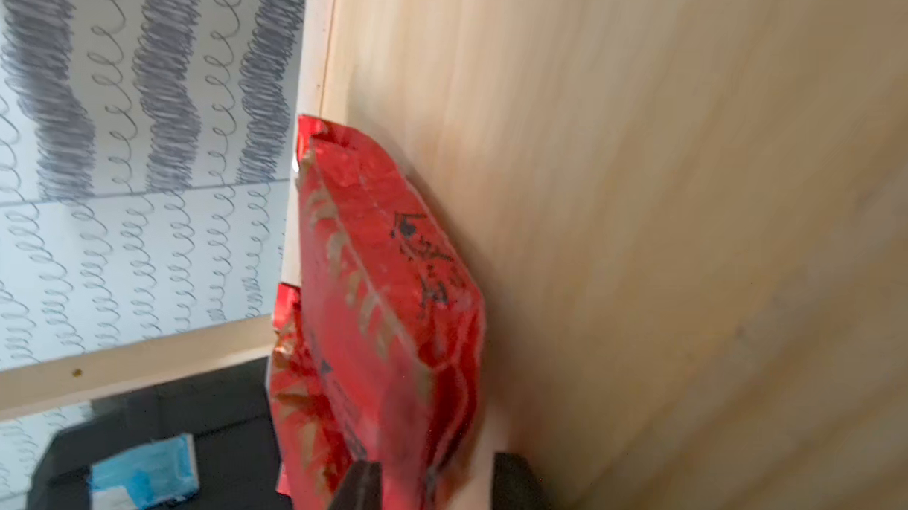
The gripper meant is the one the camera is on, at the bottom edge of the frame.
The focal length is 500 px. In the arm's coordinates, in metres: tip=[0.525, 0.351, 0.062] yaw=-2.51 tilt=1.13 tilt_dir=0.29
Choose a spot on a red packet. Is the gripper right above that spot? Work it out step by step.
Red packet: at (388, 305)
Where the gripper would land: (434, 484)
Offset right in the picture ≈ -0.002 m
Offset up in the picture ≈ 0.035 m
Picture right, in the arm's axes = (cos(yaw), sin(yaw)) = (cos(-2.51), sin(-2.51)) = (-0.807, -0.590)
Picture up, in the arm's axes = (-sin(yaw), cos(yaw)) = (0.590, -0.807)
Move = offset right × picture right + offset up × picture up = -0.002 × (-0.807, -0.590) + 0.035 × (0.590, -0.807) = (0.022, -0.027) m
Goal = tip + move = (0.525, 0.351) + (0.022, -0.027) = (0.547, 0.324) m
Distance to move = √(0.022² + (-0.027)²) = 0.035 m
Lined up (within 0.02 m)? 0.035 ≥ 0.02, so no
